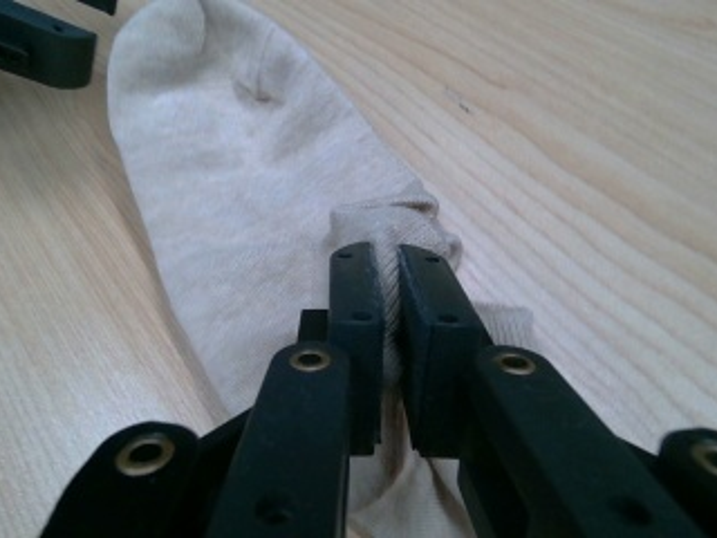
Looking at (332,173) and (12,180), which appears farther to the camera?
(12,180)

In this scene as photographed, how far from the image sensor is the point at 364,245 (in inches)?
4.30

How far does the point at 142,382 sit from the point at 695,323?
16.6 centimetres

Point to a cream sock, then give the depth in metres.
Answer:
(240,169), 0.171 metres

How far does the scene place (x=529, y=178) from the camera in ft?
0.581

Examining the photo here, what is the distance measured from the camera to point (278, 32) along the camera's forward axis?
0.599 ft

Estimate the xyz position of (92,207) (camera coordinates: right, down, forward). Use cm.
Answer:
(-10.0, -2.3, 18.0)

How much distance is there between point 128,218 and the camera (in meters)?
0.177

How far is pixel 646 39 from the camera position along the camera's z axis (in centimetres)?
21.3

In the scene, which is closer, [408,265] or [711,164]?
[408,265]

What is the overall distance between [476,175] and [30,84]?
206 millimetres

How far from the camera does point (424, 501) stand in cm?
9.9

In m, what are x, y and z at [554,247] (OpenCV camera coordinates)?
(0.064, -0.007, 0.162)

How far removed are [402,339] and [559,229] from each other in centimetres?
9.6

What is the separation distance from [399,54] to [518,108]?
5.8cm

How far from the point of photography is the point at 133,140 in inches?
6.71

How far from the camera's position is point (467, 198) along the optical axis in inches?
6.83
